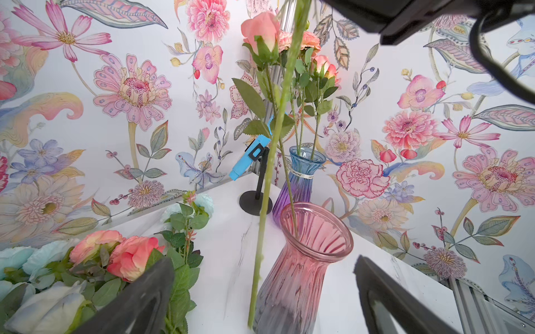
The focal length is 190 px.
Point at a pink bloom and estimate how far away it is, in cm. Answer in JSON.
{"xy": [359, 175], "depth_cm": 64.5}
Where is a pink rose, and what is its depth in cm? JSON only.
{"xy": [129, 258], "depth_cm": 29.7}
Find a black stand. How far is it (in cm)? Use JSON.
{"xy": [251, 197], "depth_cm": 63.3}
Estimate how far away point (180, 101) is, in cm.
49.4
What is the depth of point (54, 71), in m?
0.31
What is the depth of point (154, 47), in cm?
40.5
